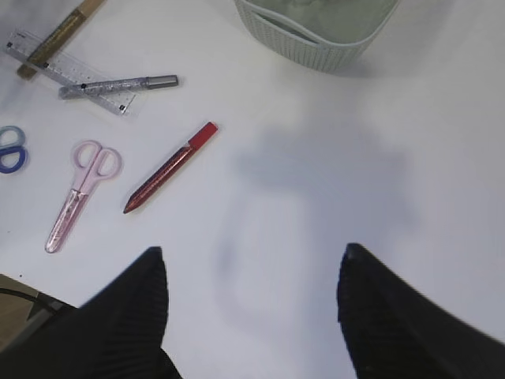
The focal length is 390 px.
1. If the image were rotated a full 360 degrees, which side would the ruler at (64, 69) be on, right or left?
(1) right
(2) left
2
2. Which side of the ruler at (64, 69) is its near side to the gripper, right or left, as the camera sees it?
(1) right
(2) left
1
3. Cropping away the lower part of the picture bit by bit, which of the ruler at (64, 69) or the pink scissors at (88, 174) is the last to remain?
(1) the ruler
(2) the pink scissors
1
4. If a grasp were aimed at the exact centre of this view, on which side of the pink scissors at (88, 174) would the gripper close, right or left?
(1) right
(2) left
1
